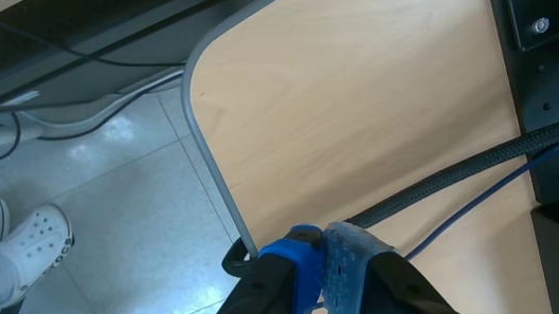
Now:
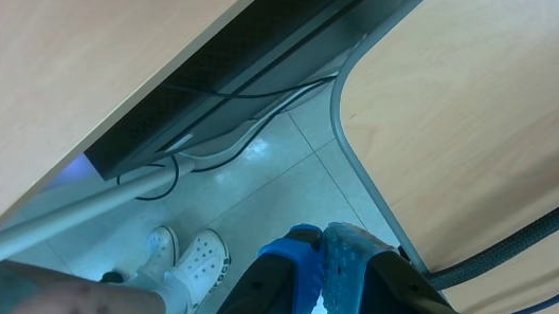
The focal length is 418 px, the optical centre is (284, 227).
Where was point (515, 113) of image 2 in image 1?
[346, 120]
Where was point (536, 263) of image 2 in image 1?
hidden
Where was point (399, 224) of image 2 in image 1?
[237, 207]
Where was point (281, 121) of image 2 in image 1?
[148, 101]
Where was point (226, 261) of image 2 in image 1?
[67, 241]
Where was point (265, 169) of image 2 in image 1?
[124, 149]
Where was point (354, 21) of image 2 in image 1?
[229, 14]
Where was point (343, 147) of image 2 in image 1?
[190, 124]
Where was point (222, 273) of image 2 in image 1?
[62, 254]
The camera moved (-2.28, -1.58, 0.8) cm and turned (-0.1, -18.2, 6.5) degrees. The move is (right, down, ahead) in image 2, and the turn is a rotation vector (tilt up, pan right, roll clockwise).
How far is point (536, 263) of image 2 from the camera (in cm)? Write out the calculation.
Same point in image 1: hidden, so can't triangulate
Estimated depth ≈ 31.9 cm
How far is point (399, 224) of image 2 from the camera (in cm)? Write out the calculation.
Same point in image 1: (237, 207)
Lens distortion: small
With the camera's turn undone = (237, 207) rotated by (0.1, 18.2, -6.5) degrees = (369, 204)
Parallax in x = 369 − 399 = -30 px
Pixels from centre = 369 − 284 = 85 px
Depth = (focal length × move right − pixels from centre × move ahead) / parallax = (418 × (-2.28) − 85 × 0.8) / (-30) = (-953.04 − 68) / (-30) = -1021.04 / (-30) = 34.0 cm
